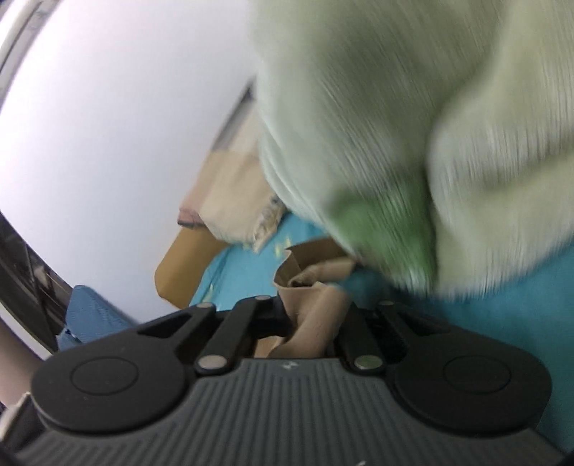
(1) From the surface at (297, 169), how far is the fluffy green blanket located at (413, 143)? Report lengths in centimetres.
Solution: 6.4 centimetres
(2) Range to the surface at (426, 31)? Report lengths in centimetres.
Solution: 8.0 centimetres
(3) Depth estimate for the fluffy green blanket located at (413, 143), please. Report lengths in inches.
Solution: 4.6 inches
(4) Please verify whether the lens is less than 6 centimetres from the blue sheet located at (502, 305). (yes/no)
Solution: No
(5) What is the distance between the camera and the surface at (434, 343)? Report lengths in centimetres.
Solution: 6.0 centimetres
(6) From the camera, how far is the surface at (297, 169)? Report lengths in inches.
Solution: 5.8 inches
